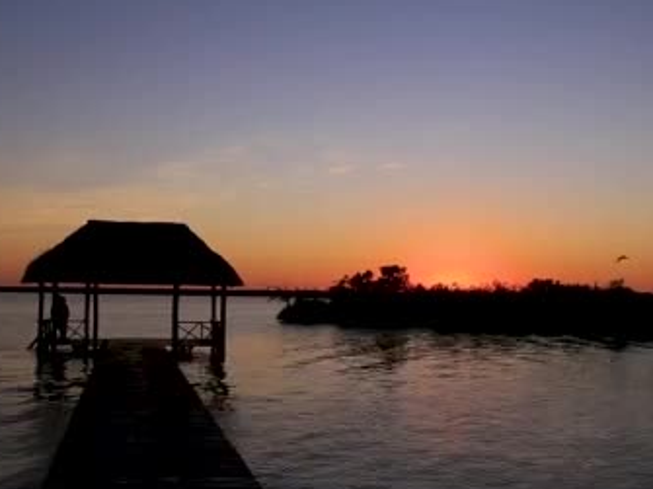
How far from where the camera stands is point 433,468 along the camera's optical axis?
15.0m

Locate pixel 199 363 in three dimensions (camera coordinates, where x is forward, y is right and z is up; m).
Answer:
(33.09, -5.63, -5.29)

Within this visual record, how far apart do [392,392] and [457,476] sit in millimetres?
11043

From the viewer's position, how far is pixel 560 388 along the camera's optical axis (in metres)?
27.7

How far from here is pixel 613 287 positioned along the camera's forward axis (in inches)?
2847

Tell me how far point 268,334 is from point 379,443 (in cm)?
4213

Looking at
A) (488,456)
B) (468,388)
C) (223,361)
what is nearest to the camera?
(488,456)

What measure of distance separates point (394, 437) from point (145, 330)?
49.2 m

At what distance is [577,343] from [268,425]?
116 feet

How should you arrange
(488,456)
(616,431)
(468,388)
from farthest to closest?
(468,388) → (616,431) → (488,456)

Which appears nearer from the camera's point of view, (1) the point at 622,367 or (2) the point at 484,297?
(1) the point at 622,367

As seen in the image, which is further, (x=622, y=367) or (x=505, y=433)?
(x=622, y=367)

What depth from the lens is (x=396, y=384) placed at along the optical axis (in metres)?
27.5

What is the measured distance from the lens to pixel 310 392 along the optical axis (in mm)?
24846

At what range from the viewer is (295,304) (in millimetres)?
77323

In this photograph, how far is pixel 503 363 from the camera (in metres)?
36.2

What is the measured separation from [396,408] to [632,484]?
870 centimetres

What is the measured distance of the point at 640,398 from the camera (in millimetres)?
25832

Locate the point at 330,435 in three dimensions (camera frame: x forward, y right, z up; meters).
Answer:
(17.74, 0.08, -4.52)

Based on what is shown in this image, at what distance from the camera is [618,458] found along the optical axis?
16.5 metres

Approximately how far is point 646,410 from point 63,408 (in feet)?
56.6

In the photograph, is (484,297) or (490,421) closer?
(490,421)

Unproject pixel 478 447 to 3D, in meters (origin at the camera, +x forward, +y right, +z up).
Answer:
(17.12, 3.41, -4.58)
